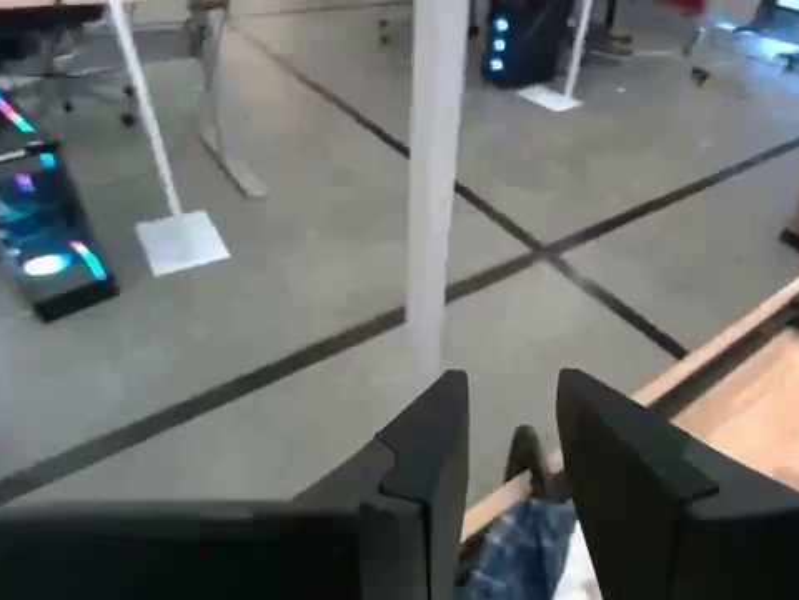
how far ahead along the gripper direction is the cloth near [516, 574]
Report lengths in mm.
220 mm
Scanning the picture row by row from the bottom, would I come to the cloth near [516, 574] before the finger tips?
yes
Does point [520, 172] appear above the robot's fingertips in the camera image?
yes
